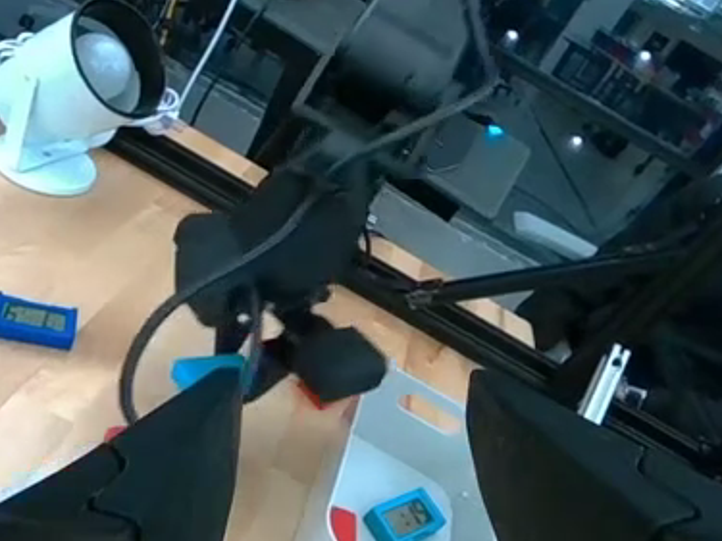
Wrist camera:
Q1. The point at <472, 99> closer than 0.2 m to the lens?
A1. no

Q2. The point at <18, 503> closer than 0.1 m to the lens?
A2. yes

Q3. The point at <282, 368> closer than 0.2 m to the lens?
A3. no

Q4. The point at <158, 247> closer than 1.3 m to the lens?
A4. yes

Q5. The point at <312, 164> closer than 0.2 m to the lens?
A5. no

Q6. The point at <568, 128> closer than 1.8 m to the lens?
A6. no

